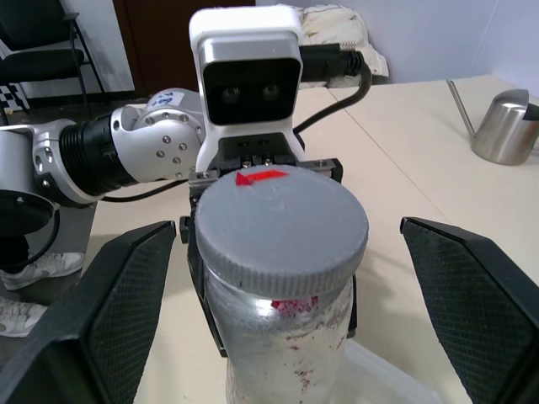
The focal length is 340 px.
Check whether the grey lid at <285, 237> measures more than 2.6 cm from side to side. yes
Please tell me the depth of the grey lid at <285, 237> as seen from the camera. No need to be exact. Roughly 3 in.
